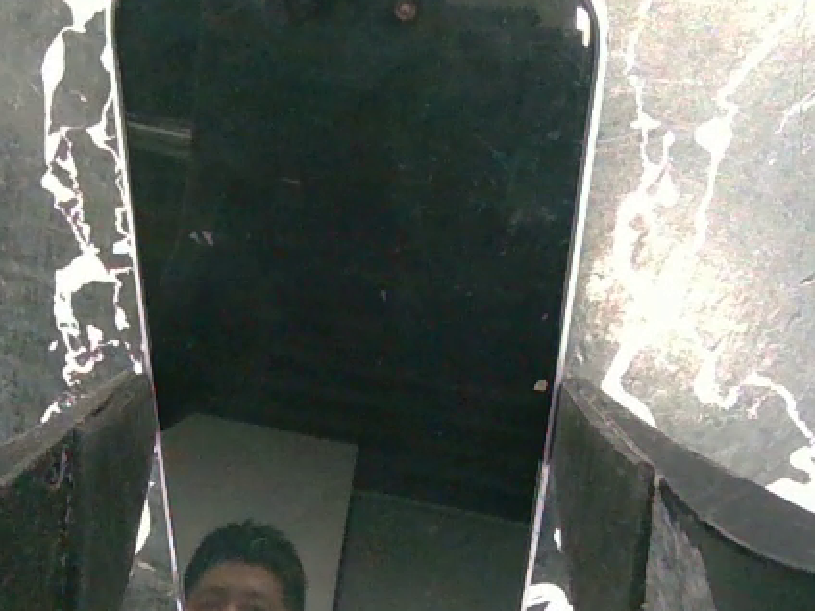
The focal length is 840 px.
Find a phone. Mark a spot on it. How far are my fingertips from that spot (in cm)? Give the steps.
Where the fingertips would meet: at (353, 397), depth ≈ 14.9 cm
Phone: at (358, 83), depth ≈ 12.9 cm
Ahead = object depth - fingertip depth = 12.9 - 14.9 = -2.0 cm
Right of the fingertips ≈ 0.2 cm
Down from the fingertips ≈ -5.1 cm
Distance = √(ahead² + right² + down²) = √((-2.0)² + 0.2² + (-5.1)²) = 5.5 cm
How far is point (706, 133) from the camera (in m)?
0.18
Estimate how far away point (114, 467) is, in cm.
12.3
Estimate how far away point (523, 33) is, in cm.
12.3
